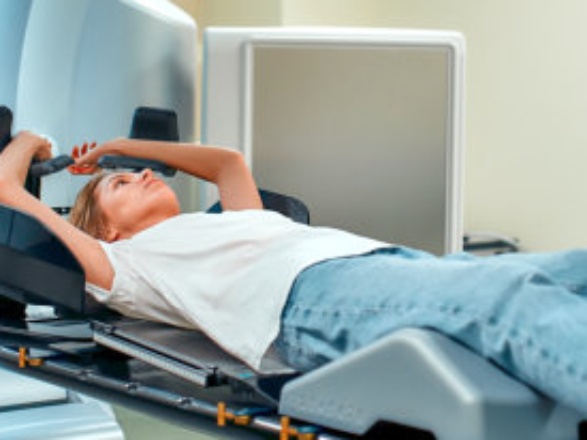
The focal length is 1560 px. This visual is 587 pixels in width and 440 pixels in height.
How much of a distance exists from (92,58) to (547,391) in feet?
4.76

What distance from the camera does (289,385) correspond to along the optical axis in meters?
1.59

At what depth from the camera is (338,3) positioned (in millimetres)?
4683

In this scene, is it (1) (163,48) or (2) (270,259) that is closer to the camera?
(2) (270,259)

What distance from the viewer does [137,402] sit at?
1804 millimetres

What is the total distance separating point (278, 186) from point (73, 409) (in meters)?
0.86

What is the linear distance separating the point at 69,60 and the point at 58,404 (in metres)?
0.58

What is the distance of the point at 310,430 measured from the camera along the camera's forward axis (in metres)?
1.55

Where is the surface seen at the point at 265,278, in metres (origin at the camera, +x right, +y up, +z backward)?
(-0.03, -0.07, -1.97)

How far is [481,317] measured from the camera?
5.07 ft

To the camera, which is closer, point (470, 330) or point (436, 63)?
point (470, 330)

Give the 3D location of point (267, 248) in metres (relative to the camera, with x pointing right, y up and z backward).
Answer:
(-0.03, -0.04, -2.10)

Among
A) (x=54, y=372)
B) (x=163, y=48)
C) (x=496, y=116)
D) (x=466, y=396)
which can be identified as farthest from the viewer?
(x=496, y=116)

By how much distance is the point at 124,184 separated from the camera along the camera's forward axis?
2585mm

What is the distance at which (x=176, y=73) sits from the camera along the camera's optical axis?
2832 mm

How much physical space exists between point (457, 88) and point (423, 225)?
0.29m

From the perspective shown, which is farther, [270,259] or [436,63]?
[436,63]

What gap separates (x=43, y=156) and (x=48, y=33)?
0.23m

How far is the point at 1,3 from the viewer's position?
8.48ft

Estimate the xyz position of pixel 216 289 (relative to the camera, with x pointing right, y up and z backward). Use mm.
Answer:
(-99, -90, -2035)

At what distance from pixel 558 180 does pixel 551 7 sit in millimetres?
478

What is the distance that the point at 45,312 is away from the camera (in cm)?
258

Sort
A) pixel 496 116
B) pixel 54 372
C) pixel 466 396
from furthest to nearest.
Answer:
pixel 496 116 > pixel 54 372 > pixel 466 396
